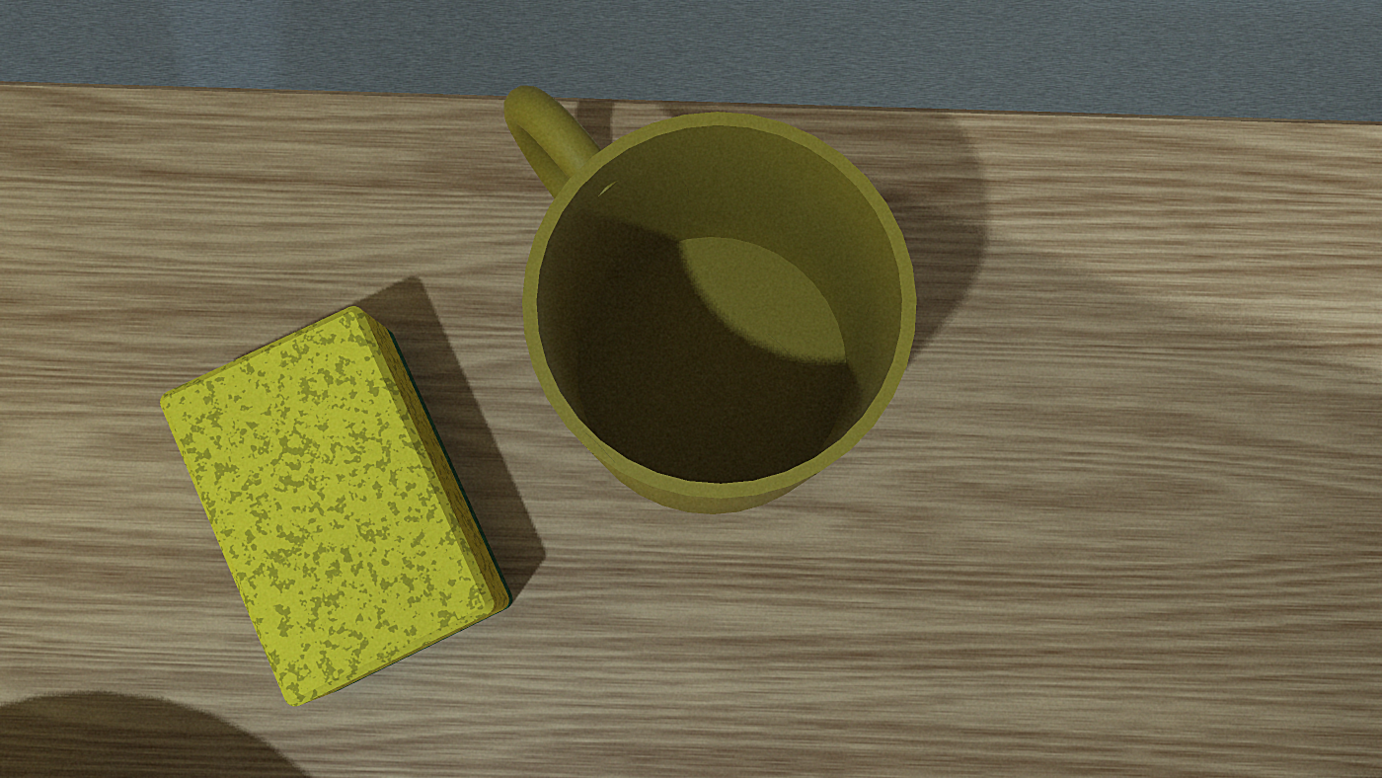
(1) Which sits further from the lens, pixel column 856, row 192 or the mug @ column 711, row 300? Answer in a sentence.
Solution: Measured from the camera, the farther of the mug @ column 711, row 300 and pixel column 856, row 192 is the mug @ column 711, row 300.
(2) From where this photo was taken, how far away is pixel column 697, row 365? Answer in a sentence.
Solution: Pixel column 697, row 365 appears at a camera distance of 33.2 cm.
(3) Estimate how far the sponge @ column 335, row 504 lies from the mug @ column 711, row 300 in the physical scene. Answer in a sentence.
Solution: Taking depth into account, the mug @ column 711, row 300 and the sponge @ column 335, row 504 are 11.6 cm apart.
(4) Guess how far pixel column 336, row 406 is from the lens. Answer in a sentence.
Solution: The distance from the camera to pixel column 336, row 406 is 29.9 cm.
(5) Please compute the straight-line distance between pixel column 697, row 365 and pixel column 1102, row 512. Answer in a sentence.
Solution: The actual distance between pixel column 697, row 365 and pixel column 1102, row 512 is close to 12.1 cm.
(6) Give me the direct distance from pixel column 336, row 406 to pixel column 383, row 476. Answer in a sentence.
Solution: The actual distance between pixel column 336, row 406 and pixel column 383, row 476 is close to 2.2 cm.
